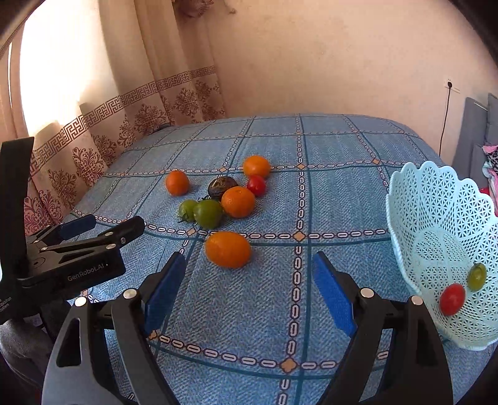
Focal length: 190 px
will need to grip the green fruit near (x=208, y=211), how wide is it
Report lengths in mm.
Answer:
34 mm
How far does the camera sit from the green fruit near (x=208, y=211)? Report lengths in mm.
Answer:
212 mm
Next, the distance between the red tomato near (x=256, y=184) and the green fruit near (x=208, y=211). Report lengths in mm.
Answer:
72 mm
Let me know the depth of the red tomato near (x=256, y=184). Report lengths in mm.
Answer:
243 mm
